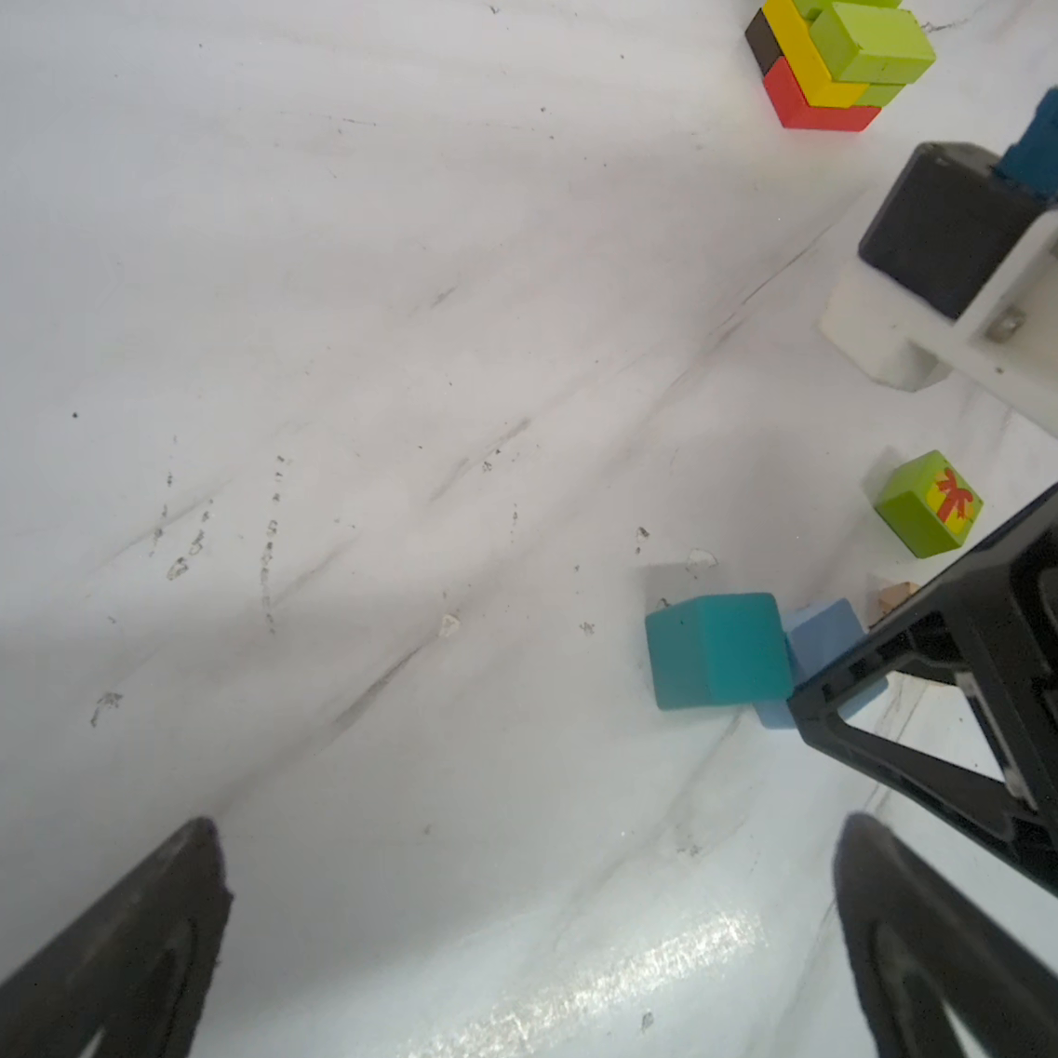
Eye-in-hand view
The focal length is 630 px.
Prompt: hey which is further back, the teal cube seen at (718, 650) or the yellow block seen at (823, 92)
[A] the teal cube
[B] the yellow block
Response: B

Prompt: In the real world, how long is the teal cube seen at (718, 650)?
[A] 4.1 cm
[B] 7.6 cm
[C] 25.3 cm
[D] 13.8 cm
Response: A

Prompt: How far apart, point to point, are the teal cube seen at (718, 650) and the yellow block seen at (823, 92)?
[A] 52.4 cm
[B] 99.3 cm
[C] 27.6 cm
[D] 14.6 cm
Response: C

